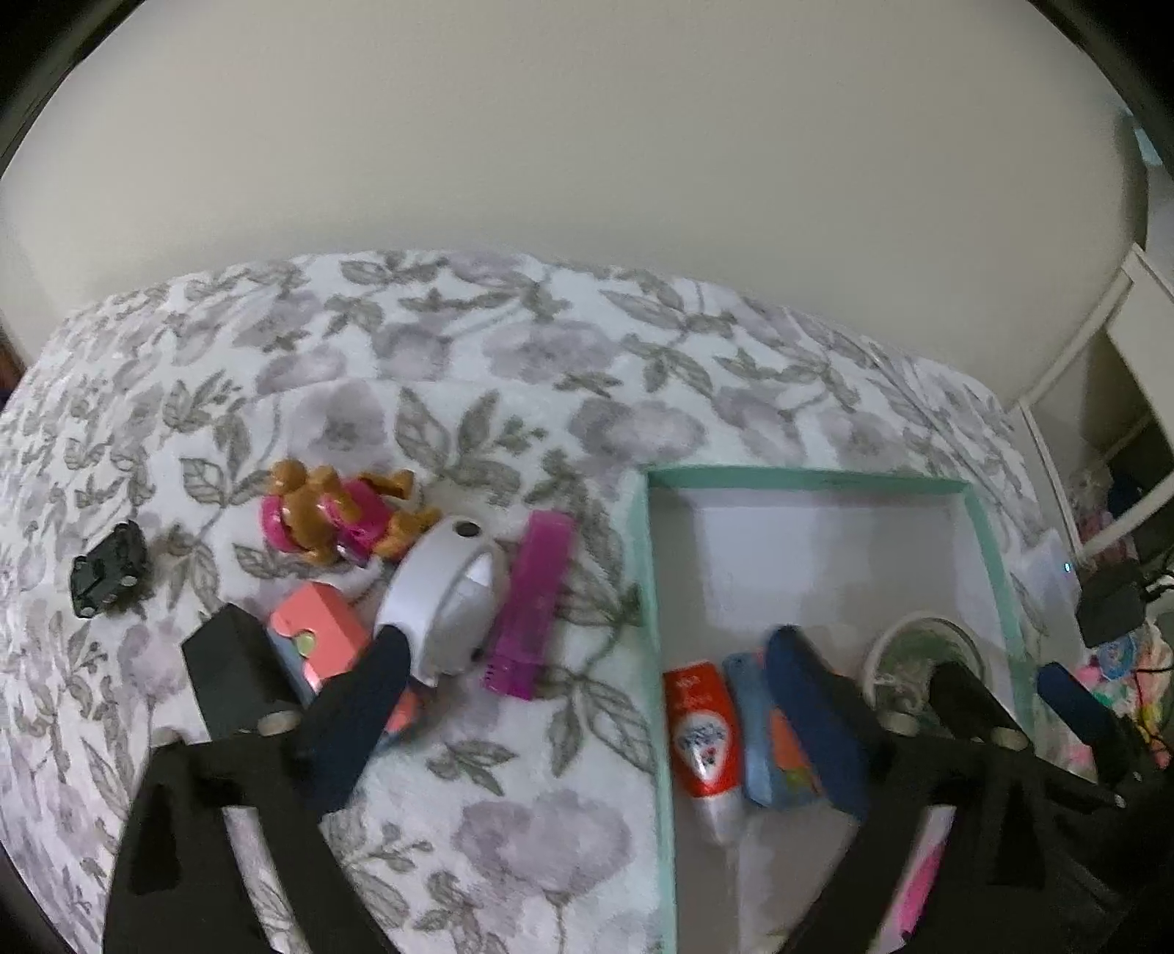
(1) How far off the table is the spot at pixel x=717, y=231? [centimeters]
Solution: 4.0 centimeters.
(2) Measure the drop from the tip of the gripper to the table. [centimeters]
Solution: 5.2 centimeters.
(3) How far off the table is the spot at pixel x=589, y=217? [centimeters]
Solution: 3.1 centimeters.
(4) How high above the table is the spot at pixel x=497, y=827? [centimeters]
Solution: 0.0 centimeters.
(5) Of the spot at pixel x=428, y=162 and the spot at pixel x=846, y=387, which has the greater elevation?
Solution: The spot at pixel x=428, y=162.
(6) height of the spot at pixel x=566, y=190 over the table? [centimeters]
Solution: 5.1 centimeters.
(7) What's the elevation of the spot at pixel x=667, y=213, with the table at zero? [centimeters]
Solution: 4.5 centimeters.
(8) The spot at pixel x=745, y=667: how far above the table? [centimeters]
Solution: 1.8 centimeters.
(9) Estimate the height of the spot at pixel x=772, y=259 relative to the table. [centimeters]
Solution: 3.0 centimeters.
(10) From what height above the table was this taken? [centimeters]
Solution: 18.3 centimeters.
